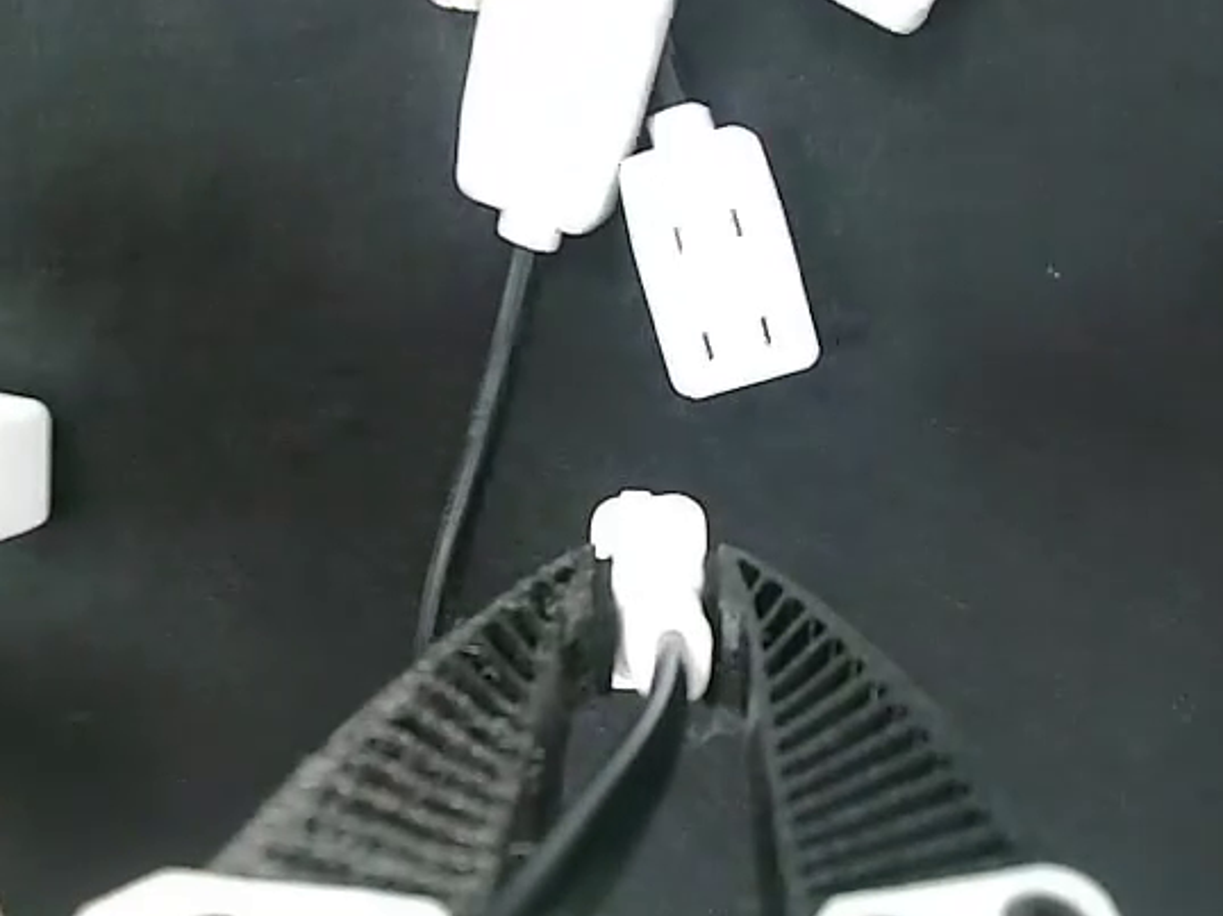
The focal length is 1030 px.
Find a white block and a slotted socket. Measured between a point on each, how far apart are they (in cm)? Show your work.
White block: pixel (558, 101), depth ≈ 19.9 cm
Slotted socket: pixel (724, 287), depth ≈ 20.9 cm
Difference in the image plane ≈ 4.7 cm
Depth difference = 20.9 - 19.9 = 1.0 cm
Total distance = sqrt(difference in the image plane^2 + depth difference^2) = sqrt(4.7^2 + 1.0^2) = 4.8 cm
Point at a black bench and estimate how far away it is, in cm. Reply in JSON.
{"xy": [1137, 364], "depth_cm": 22.6}
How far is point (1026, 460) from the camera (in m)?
0.231
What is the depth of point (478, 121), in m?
0.203
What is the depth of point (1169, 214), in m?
0.219
